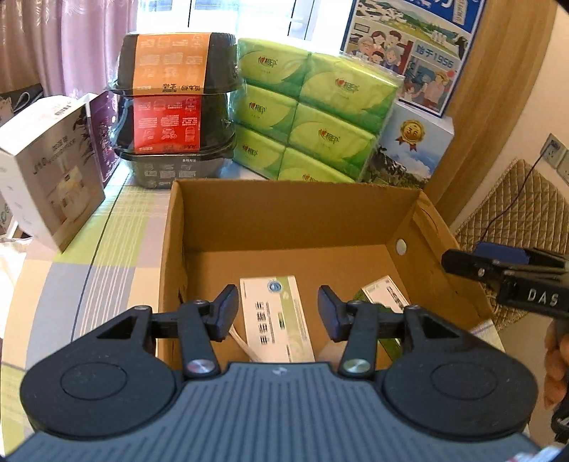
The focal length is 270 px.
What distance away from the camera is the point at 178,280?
0.779 feet

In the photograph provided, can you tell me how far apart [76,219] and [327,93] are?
42.0 cm

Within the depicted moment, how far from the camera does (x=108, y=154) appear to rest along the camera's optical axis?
1.278 feet

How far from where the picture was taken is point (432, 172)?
43.4 centimetres

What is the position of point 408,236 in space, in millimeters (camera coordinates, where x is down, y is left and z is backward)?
(14, -200, -379)

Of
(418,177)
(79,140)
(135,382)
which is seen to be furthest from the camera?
(418,177)

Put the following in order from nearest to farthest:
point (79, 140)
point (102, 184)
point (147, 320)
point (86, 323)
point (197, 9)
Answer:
1. point (147, 320)
2. point (86, 323)
3. point (79, 140)
4. point (102, 184)
5. point (197, 9)

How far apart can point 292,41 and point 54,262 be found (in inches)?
19.48

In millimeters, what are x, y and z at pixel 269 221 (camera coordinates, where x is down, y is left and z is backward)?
(-6, 14, -338)

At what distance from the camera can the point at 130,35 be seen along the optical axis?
0.818ft

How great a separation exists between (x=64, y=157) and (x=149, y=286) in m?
0.21

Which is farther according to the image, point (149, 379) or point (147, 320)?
point (147, 320)

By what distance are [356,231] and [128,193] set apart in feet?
1.27

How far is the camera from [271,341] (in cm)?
27.6

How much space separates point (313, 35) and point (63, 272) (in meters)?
1.46

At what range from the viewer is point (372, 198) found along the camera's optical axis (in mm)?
340

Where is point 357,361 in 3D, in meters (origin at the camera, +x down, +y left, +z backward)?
(0.036, -0.021, -0.062)

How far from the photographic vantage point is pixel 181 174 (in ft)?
1.33

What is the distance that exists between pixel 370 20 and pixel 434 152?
260 millimetres

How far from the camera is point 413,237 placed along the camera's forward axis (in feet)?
1.21

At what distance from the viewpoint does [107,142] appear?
37.4cm

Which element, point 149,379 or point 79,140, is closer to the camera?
point 149,379

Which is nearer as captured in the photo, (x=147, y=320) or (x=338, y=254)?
(x=147, y=320)
